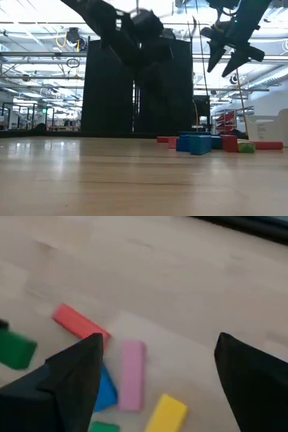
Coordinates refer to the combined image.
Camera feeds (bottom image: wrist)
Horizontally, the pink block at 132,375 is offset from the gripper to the left.
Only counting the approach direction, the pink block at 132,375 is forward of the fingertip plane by 13cm.
